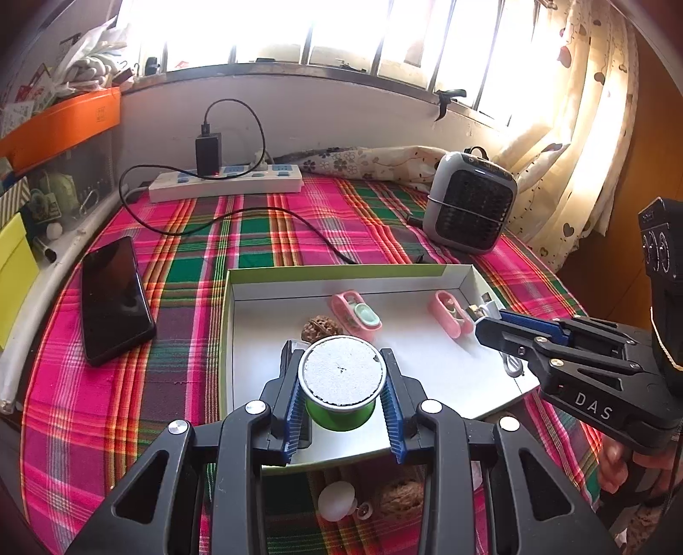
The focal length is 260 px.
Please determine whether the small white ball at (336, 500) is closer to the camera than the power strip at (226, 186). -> yep
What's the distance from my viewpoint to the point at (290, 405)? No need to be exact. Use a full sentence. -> The point at (290, 405) lies at roughly 8 centimetres from the camera.
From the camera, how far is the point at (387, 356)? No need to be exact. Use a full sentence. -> The scene depth at the point at (387, 356) is 11 centimetres.
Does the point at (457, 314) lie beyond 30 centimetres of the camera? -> nope
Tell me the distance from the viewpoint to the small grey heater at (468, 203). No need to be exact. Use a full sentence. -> The photo places the small grey heater at (468, 203) at a depth of 30 centimetres.
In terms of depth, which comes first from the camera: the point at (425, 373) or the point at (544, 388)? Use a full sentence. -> The nearer to the camera, of the point at (425, 373) and the point at (544, 388), is the point at (544, 388).
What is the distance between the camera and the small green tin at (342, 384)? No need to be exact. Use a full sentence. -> The z-distance from the camera to the small green tin at (342, 384) is 9 centimetres.
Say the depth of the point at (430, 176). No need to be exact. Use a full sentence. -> The point at (430, 176) is at a depth of 49 centimetres.
